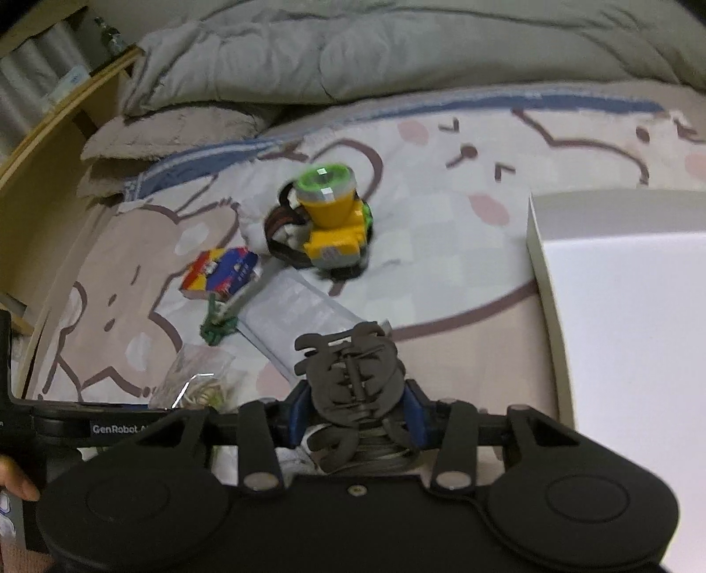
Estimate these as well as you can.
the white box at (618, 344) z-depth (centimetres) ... 18
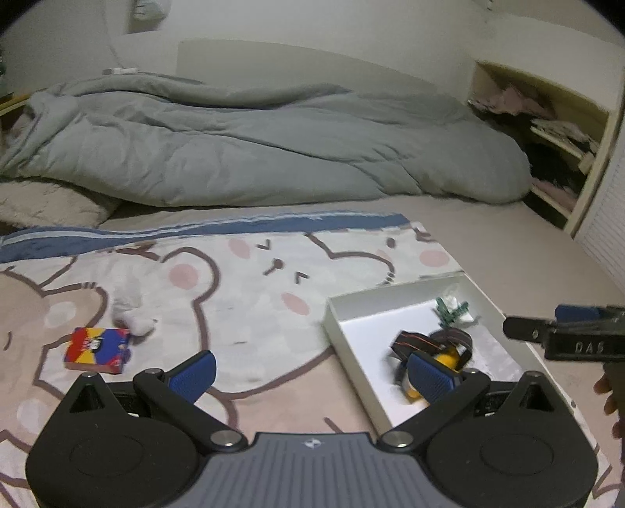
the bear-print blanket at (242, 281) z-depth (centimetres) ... 43
